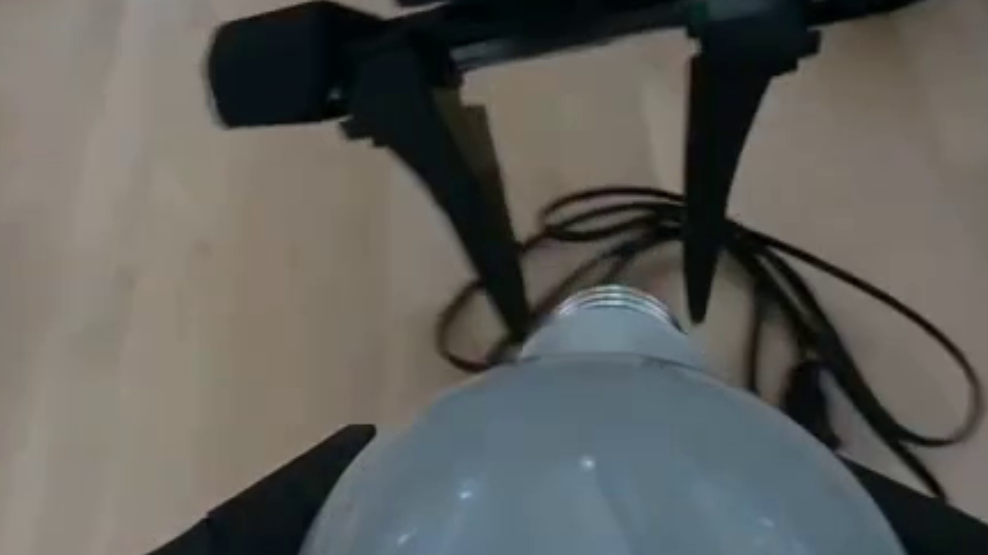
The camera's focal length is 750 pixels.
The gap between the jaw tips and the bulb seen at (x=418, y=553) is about 4.4 cm.
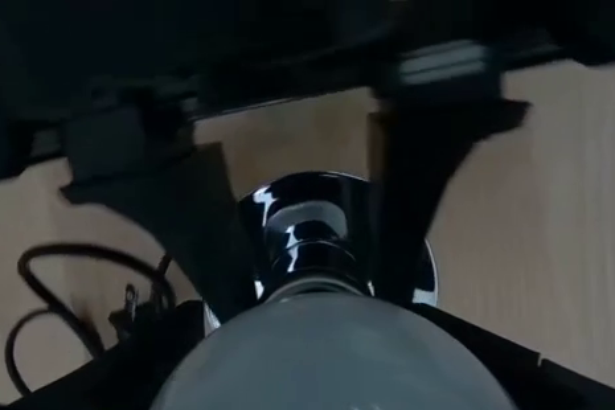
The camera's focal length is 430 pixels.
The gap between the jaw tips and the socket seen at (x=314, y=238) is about 6.2 cm.
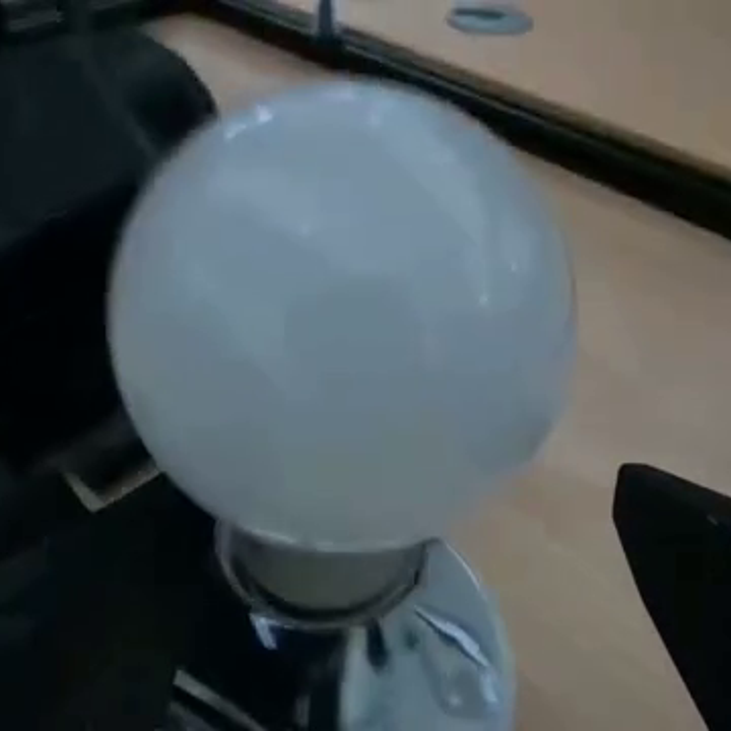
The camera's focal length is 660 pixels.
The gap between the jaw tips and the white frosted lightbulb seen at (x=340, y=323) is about 4.7 cm.
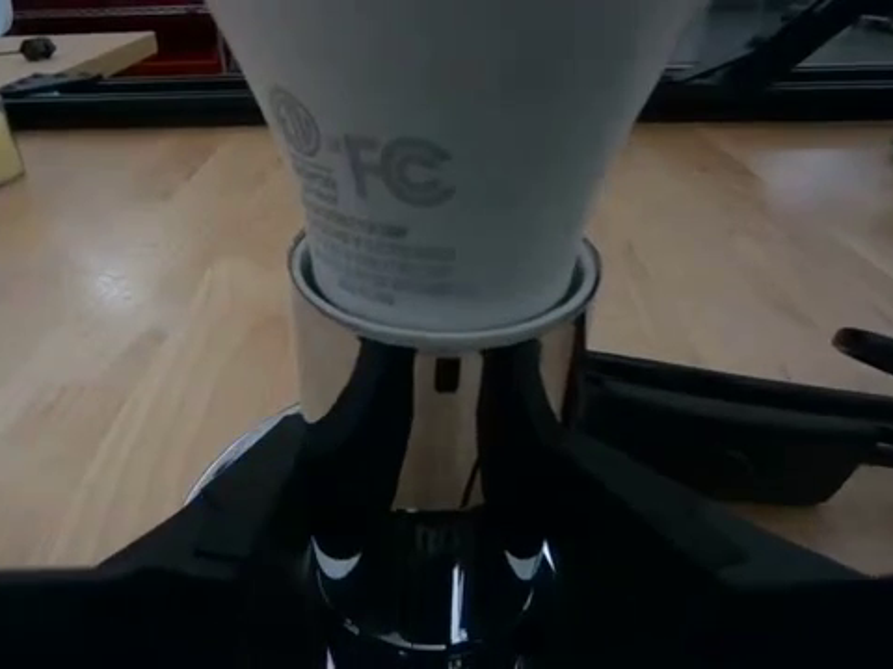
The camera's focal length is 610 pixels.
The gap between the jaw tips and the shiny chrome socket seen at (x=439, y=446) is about 3.3 cm.
